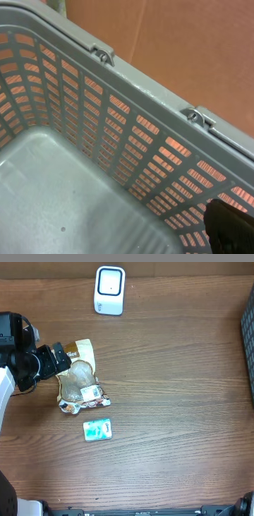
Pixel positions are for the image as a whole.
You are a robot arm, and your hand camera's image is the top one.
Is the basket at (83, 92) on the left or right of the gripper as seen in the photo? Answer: left
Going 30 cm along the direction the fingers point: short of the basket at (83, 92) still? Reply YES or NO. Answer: NO
